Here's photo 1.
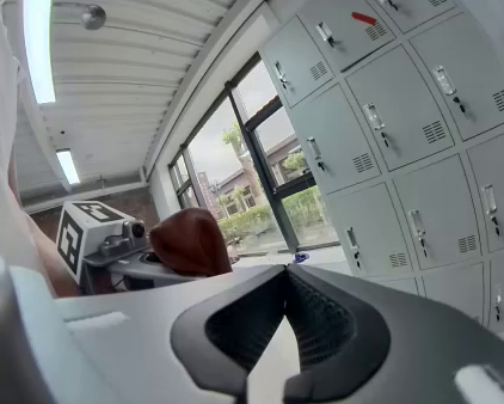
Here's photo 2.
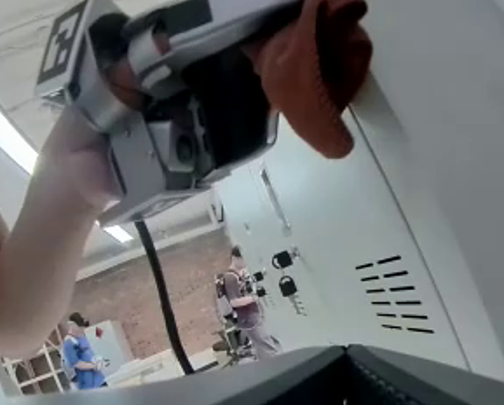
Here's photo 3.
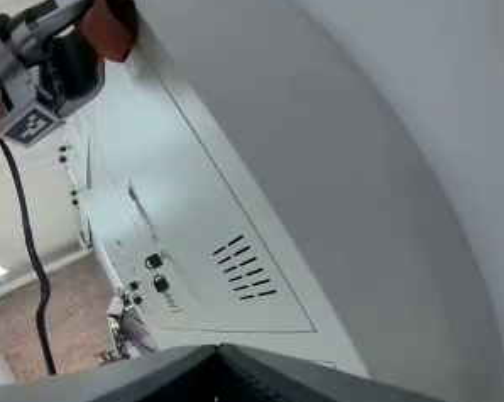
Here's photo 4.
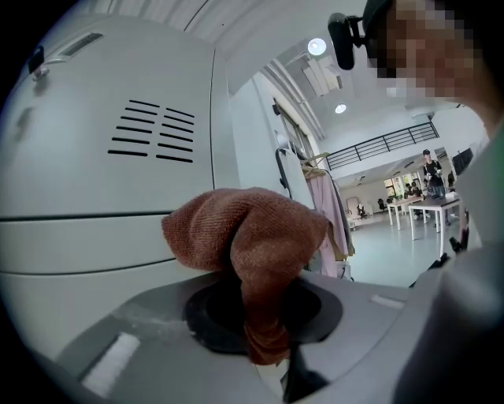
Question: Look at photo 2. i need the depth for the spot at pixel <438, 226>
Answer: 107 mm.

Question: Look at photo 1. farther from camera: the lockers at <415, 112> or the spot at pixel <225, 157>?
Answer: The spot at pixel <225, 157>.

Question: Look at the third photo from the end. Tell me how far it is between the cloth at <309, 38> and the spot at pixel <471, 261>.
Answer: 129 mm.

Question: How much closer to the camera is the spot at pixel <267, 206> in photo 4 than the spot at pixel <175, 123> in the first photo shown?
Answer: 2660 mm.

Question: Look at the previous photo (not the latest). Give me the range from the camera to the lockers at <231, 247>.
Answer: 232 mm.

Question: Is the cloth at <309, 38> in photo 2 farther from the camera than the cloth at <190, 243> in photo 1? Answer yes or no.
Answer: No.

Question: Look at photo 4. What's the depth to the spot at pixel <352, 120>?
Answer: 3418 mm.

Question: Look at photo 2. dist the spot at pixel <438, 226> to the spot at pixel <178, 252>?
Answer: 5629 mm.

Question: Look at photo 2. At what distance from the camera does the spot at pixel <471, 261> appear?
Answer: 93 mm.

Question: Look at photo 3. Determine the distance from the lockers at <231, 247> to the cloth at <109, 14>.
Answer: 238 mm.

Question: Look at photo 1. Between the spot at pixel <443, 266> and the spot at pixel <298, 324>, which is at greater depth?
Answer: The spot at pixel <443, 266>.

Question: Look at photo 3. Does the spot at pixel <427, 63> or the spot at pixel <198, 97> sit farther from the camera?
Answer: The spot at pixel <427, 63>.

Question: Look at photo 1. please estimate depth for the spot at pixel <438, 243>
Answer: 469 mm.

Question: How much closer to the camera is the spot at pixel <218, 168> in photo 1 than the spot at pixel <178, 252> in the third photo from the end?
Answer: 2672 mm.

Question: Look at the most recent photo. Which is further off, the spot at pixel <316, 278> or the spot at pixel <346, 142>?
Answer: The spot at pixel <346, 142>.

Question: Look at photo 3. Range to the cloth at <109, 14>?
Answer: 177 mm.

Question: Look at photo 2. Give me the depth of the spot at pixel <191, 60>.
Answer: 149 mm.

